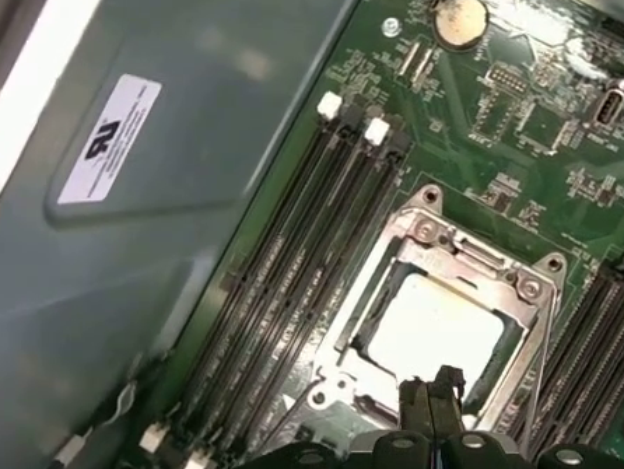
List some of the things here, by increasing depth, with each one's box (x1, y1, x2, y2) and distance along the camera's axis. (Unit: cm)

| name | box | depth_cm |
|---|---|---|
| black RAM slot | [509, 272, 613, 440] | 21.5 |
| black RAM slot | [236, 140, 407, 452] | 22.3 |
| black RAM slot | [194, 113, 361, 437] | 22.4 |
| black RAM slot | [221, 150, 375, 448] | 22.6 |

